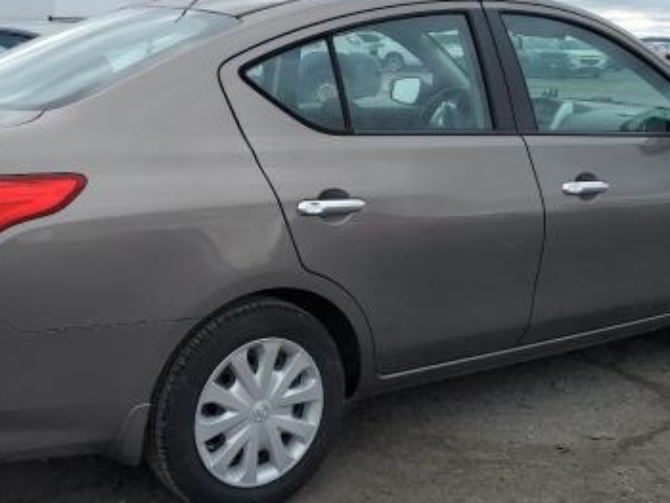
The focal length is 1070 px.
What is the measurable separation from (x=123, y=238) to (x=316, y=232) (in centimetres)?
64

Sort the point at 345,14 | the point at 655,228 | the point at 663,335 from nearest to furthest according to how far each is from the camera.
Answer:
the point at 345,14 → the point at 655,228 → the point at 663,335

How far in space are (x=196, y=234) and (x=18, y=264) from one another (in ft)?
1.67

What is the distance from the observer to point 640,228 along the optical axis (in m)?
4.19

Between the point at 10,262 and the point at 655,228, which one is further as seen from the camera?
the point at 655,228

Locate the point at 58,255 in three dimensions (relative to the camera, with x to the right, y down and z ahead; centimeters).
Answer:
(-72, 1, 278)

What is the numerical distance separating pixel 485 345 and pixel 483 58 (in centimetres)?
103

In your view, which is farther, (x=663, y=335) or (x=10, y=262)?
(x=663, y=335)

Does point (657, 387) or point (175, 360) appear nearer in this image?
point (175, 360)

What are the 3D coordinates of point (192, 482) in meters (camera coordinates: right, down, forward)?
(-0.42, 0.68, 3.15)

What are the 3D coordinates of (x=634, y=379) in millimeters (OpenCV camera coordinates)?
(1300, 557, 4704)

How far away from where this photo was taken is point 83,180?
9.37 ft

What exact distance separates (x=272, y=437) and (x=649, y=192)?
188 cm

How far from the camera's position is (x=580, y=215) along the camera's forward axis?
397 centimetres

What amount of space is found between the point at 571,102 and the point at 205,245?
176cm

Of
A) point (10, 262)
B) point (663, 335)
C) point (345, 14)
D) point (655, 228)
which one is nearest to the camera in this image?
point (10, 262)

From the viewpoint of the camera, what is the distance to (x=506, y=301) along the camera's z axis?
383cm

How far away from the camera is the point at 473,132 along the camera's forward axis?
376 cm

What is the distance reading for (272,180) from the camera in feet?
10.4

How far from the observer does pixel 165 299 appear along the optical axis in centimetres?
296

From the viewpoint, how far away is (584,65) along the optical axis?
165 inches

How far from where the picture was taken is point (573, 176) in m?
3.96

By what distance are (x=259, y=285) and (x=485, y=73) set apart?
128cm
